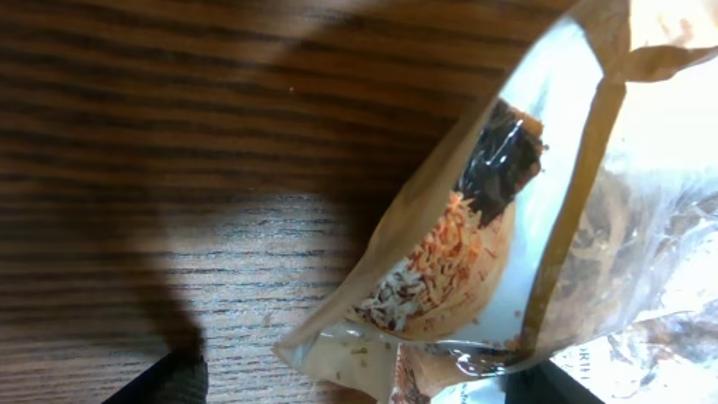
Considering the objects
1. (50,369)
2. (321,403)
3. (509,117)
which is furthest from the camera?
(321,403)

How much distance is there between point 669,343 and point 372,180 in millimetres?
81

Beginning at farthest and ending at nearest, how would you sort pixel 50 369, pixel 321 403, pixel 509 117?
1. pixel 321 403
2. pixel 50 369
3. pixel 509 117

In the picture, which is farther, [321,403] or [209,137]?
[321,403]

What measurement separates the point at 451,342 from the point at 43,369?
0.262 feet

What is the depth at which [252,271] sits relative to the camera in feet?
0.298

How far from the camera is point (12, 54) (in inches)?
2.48

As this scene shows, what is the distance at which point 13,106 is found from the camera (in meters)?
0.066

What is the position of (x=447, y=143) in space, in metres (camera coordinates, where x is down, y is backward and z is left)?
(-0.011, -0.085, -0.016)

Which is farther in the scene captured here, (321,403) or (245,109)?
(321,403)

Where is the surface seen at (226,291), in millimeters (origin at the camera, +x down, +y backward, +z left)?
(18, -91, 27)

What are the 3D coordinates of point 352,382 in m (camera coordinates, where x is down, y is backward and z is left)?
(0.036, -0.090, 0.001)

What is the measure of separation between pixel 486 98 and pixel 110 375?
0.306ft

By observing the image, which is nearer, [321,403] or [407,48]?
[407,48]

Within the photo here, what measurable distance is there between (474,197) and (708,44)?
0.167 feet

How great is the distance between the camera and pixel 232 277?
0.296ft

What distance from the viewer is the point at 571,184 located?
6.6 centimetres

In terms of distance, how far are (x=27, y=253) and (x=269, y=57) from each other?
0.053m

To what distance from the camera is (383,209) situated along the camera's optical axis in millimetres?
92

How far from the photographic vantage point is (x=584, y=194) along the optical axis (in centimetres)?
6.7

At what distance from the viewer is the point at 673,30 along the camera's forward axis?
0.076 metres

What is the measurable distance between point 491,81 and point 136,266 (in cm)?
7.4

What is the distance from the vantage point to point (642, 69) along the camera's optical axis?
7.2 cm
